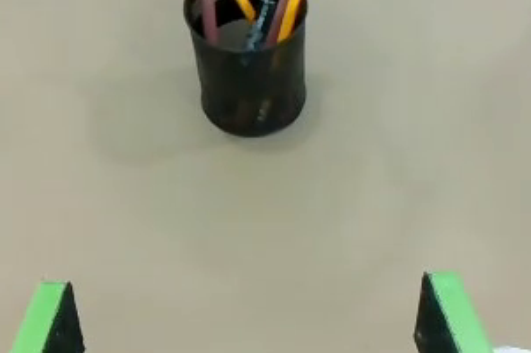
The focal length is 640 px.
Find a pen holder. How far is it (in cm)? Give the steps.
Pixel: (251, 90)
Opposite edges: (196, 55), (302, 55)
Span in the image = 302 - 196 = 106 px
True span ≈ 7.1 cm
Distance = focal length · true span / span in the image = 640 · 7.1 / 106 = 42.9 cm
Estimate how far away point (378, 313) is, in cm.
39.2
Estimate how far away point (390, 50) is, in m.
0.518
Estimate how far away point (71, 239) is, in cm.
43.8
